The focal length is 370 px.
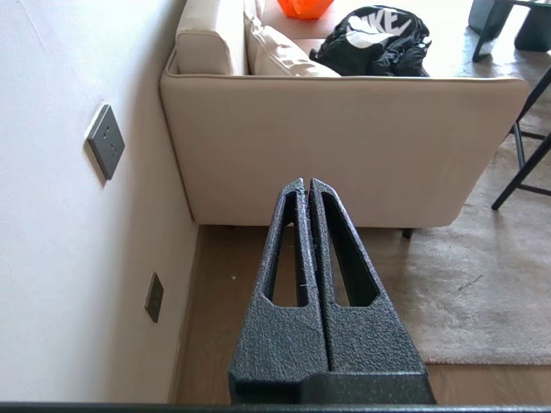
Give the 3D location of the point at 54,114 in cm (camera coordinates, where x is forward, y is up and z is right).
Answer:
(43.7, 10.7, -25.8)

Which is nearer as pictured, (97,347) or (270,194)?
(97,347)

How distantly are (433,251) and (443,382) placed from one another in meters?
0.437

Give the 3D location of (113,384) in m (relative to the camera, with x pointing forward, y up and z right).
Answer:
(0.605, -0.291, -0.265)

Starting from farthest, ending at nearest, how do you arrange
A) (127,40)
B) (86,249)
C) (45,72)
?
1. (127,40)
2. (86,249)
3. (45,72)

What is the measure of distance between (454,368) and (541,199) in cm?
83.0

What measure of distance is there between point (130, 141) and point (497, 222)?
1322 millimetres

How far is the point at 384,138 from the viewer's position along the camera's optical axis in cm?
92.4

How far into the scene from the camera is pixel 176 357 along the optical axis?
1007 millimetres

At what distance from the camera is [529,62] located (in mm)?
2215

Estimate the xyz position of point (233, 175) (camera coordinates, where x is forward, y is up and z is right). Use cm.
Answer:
(102.4, 8.2, -11.5)

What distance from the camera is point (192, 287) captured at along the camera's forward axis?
1155 millimetres

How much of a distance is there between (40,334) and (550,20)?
2.856 metres

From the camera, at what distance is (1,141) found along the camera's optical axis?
1.143ft

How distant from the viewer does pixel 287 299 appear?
47.28 inches

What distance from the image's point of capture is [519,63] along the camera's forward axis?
2.214 metres

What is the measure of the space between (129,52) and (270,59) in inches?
17.06

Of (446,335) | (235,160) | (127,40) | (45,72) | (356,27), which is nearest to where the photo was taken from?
(45,72)

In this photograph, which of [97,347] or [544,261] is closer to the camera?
[97,347]

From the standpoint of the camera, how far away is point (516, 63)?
2.214 metres

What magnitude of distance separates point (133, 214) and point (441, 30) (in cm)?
249.7

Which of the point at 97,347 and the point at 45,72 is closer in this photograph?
the point at 45,72

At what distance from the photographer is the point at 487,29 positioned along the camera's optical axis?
2184 millimetres
